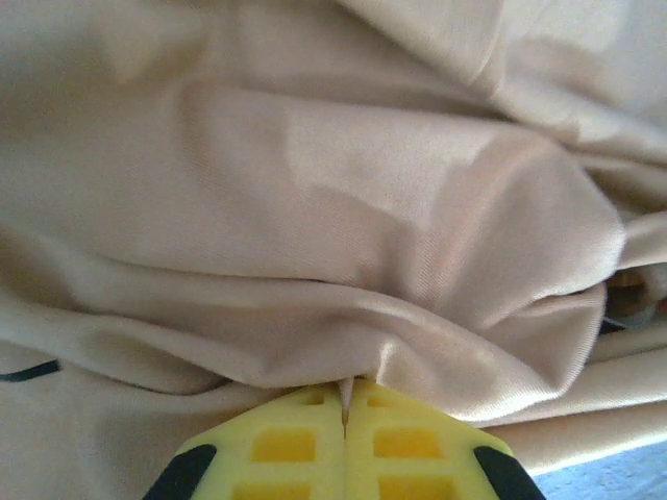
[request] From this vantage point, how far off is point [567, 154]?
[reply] Around 104 mm.
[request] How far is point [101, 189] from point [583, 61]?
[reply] Close to 126 mm.
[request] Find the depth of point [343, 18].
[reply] The camera is 95 mm from point [343, 18].
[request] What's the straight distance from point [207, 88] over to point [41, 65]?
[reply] About 33 mm, straight-line.
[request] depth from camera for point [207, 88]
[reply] Approximately 93 mm.
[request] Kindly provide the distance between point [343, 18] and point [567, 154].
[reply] That's roughly 66 mm.
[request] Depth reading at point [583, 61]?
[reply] It's roughly 110 mm from the lens.
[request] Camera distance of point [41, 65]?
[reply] Approximately 84 mm.
